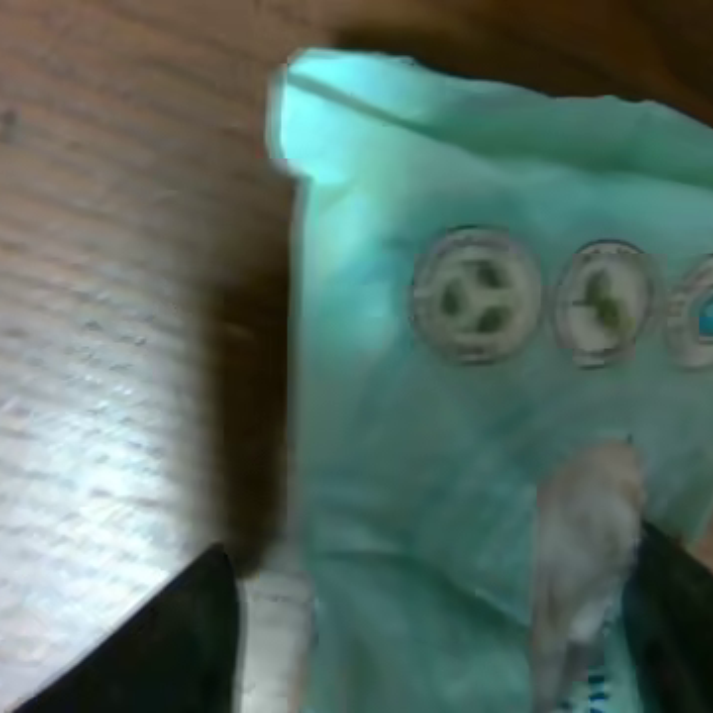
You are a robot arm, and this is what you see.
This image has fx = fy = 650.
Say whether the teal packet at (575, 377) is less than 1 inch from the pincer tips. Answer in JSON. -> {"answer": false}
